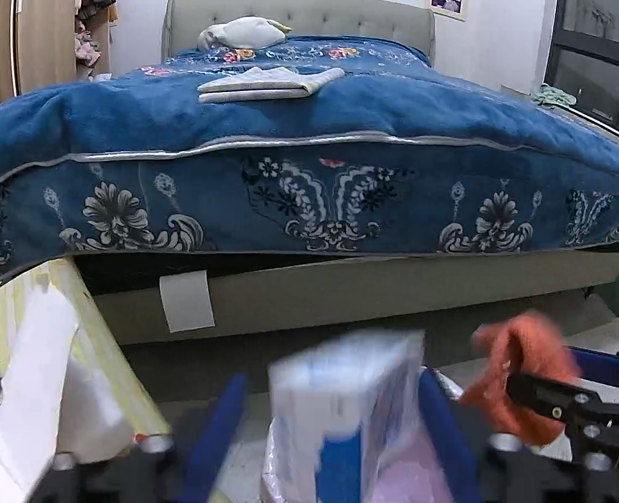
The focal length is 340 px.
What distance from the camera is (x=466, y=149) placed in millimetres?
442

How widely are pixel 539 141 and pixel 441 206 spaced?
0.218m

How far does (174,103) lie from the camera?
371 millimetres

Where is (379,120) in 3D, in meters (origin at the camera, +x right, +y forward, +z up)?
(0.087, 0.404, 0.170)

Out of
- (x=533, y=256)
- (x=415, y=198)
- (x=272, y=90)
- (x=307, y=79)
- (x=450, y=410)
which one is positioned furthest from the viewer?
(x=533, y=256)

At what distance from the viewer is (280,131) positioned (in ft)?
1.278

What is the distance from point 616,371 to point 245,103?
0.440 metres

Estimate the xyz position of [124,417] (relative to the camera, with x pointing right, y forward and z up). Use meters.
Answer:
(-0.120, 0.171, -0.100)

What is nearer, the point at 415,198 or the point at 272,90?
the point at 272,90

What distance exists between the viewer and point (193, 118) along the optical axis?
367mm

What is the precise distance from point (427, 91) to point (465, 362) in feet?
2.082

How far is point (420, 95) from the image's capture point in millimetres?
427

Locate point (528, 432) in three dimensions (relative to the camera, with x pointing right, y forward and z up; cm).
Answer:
(11.5, 13.0, -9.1)

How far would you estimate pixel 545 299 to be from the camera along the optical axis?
3.118 ft

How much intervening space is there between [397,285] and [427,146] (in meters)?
0.290

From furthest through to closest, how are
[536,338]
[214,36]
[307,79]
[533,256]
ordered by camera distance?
[214,36], [533,256], [307,79], [536,338]

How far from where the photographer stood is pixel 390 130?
1.341ft

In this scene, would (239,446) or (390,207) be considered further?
(239,446)

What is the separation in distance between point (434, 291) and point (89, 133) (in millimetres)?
663

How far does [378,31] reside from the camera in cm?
198.0

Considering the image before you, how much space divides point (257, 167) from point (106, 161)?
196 mm

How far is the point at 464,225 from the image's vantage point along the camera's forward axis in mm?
521
